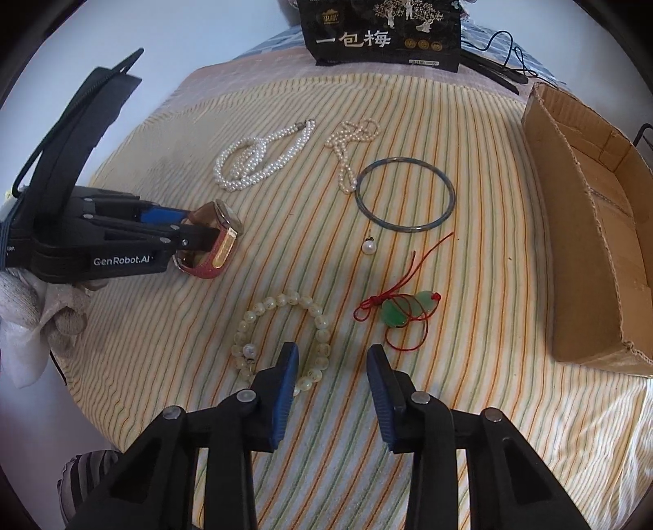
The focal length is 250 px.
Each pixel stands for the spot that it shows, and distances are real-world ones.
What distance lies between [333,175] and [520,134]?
208mm

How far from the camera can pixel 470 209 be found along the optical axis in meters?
0.15

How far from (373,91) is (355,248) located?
8.50 inches

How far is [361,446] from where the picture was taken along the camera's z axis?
110 mm

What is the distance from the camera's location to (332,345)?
133 millimetres

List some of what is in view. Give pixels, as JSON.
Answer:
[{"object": "open cardboard box", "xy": [591, 228]}, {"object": "dark bangle", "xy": [403, 200]}, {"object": "thin pearl string", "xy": [343, 138]}, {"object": "pale bead bracelet", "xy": [285, 334]}, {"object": "thick pearl necklace", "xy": [256, 159]}, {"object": "black printed bag", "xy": [388, 32]}]

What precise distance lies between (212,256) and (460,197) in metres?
0.17

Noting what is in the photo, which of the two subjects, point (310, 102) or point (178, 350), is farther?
point (310, 102)

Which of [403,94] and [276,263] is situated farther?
[403,94]

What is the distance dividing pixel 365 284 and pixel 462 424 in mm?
93

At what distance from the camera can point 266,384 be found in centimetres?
8.4

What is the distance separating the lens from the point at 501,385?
105mm

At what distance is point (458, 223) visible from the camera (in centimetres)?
14.5

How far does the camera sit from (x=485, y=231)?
0.455 feet

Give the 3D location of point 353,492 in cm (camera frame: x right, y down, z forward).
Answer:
(1.3, 11.1, 10.0)

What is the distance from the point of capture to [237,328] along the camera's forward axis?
14.6 cm

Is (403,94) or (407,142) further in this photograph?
(403,94)

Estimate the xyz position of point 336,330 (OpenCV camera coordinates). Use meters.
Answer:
(0.005, 0.025, 0.135)
